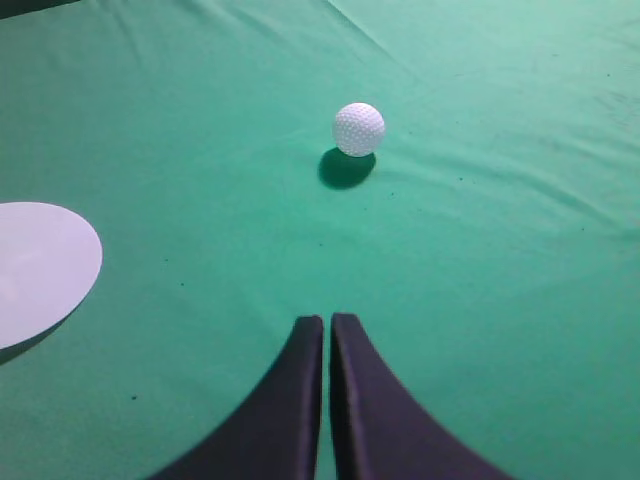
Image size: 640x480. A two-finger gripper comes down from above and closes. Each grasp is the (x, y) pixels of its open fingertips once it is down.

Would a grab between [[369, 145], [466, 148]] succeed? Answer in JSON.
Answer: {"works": false, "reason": "finger_hits_object"}

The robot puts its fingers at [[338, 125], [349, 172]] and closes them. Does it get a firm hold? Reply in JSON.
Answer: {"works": true}

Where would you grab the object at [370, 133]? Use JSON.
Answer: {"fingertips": [[310, 141], [404, 141]]}

